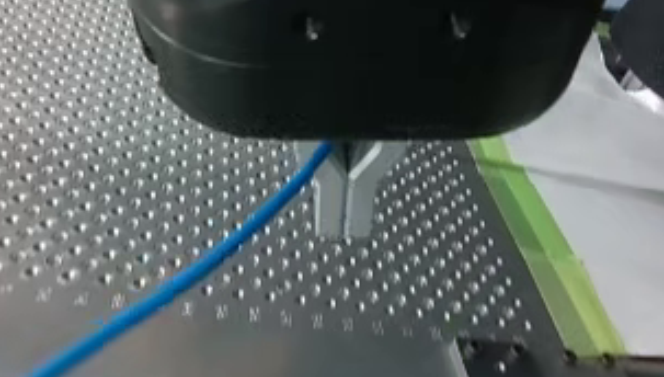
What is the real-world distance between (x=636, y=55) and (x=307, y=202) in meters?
0.665

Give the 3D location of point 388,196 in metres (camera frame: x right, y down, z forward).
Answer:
(0.045, 0.006, 0.532)

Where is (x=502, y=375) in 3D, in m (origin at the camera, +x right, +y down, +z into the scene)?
(0.104, 0.115, 0.416)

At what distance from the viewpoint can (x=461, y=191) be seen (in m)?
0.568

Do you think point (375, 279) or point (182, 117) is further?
point (182, 117)

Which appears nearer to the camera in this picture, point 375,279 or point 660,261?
point 375,279

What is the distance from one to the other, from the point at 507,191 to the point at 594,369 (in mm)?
183

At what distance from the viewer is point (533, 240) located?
543mm

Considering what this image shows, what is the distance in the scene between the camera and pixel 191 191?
468 millimetres

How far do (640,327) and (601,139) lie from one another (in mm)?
294

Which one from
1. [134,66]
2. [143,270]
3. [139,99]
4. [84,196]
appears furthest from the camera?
[134,66]

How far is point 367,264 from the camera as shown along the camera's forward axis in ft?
1.519

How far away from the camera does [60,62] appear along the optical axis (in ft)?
1.782

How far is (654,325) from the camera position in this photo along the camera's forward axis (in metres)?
0.508

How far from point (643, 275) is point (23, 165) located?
1.576 feet

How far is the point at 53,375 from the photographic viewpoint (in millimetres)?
329

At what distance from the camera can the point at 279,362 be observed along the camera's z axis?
0.377 meters
